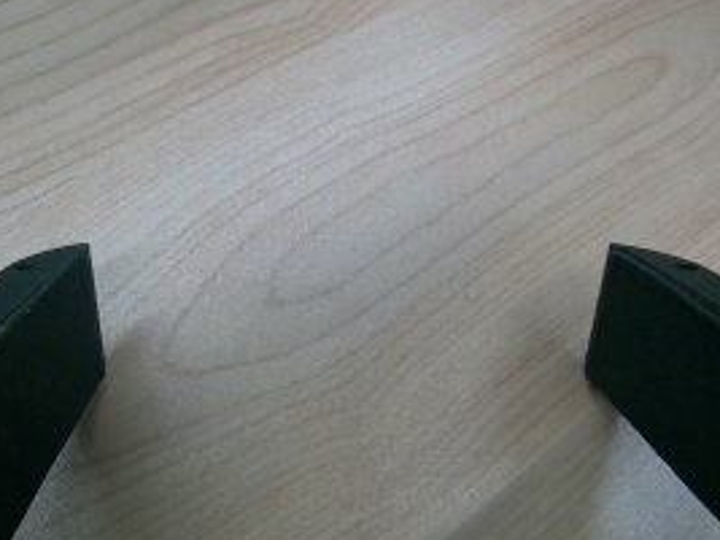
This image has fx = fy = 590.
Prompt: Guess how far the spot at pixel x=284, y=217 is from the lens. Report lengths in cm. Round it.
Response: 14 cm.

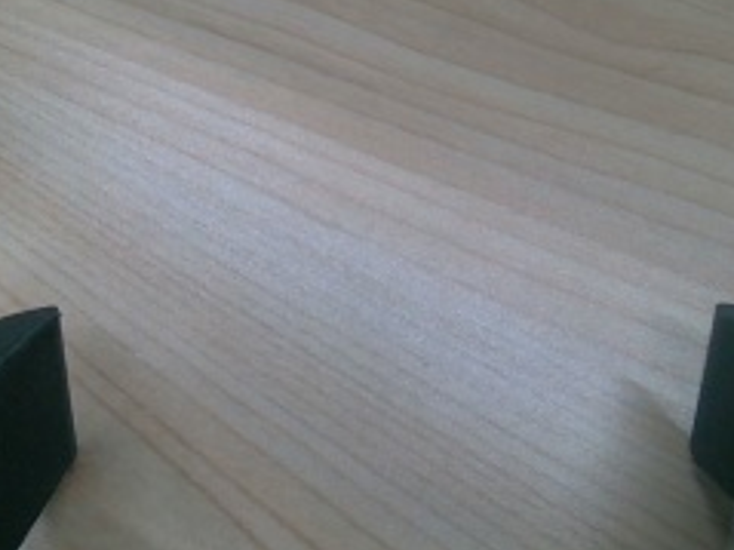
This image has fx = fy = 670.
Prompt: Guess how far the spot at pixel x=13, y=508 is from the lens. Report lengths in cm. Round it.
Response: 8 cm.

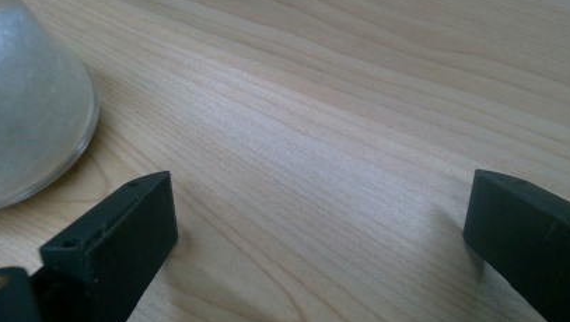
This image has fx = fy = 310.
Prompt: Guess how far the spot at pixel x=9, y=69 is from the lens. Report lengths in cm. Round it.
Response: 10 cm.

